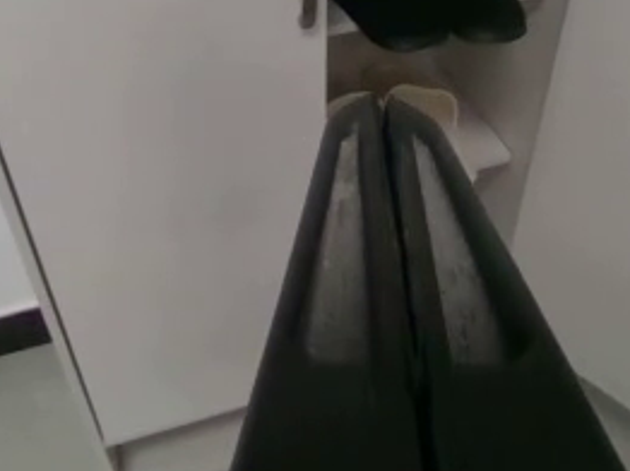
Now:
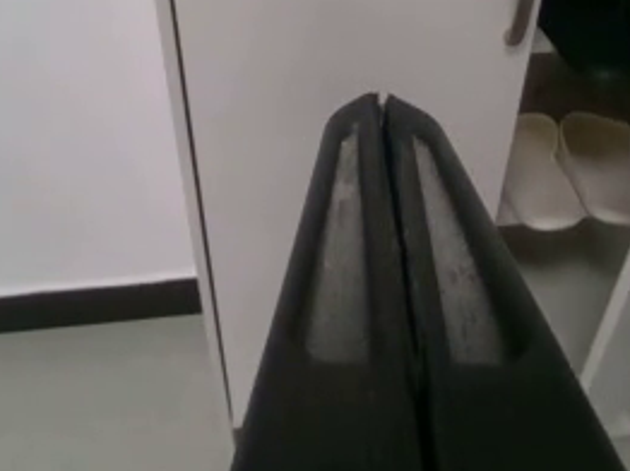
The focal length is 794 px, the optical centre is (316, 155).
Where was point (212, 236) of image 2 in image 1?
[45, 261]
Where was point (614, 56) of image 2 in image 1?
[411, 28]
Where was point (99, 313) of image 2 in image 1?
out of view
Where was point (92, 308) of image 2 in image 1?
out of view
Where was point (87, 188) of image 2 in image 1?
out of view
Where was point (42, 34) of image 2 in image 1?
out of view
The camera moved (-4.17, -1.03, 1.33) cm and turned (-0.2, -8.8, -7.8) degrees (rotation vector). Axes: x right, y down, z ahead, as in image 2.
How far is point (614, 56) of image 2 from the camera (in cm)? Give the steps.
Same point in image 1: (411, 28)
Lens distortion: small
Corrected for the turn = (411, 28) rotated by (0.2, 8.8, 7.8) degrees = (555, 44)
Disparity in x = 555 − 614 = -59 px
Pixels from centre = 555 − 316 = 239 px
Depth = (focal length × move right − pixels from centre × move ahead) / disparity = (794 × (-4.17) − 239 × 1.33) / (-59) = (-3310.98 − 317.87) / (-59) = -3628.85 / (-59) = 61.5 cm
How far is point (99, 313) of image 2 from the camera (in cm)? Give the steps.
Same point in image 1: out of view, so can't triangulate
Depth ≈ 106.7 cm
